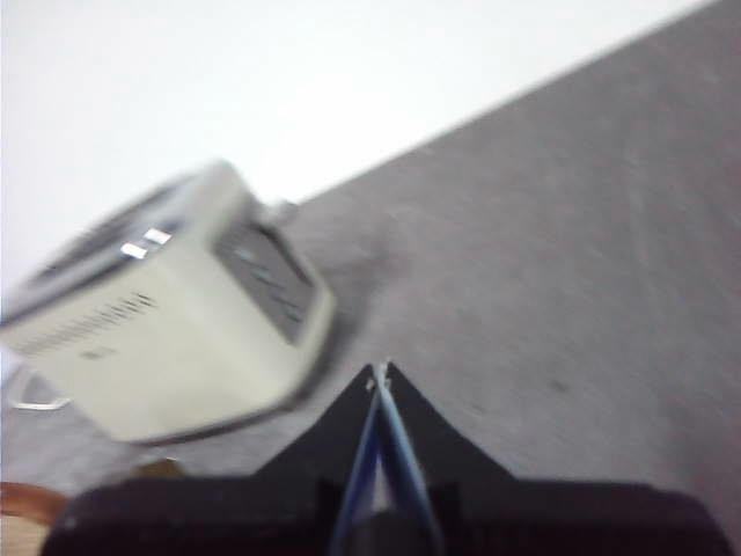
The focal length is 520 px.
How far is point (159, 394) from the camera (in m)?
0.427
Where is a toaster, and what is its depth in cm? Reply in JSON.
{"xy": [175, 319], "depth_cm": 37.1}
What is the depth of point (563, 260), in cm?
40.1
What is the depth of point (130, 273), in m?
0.352
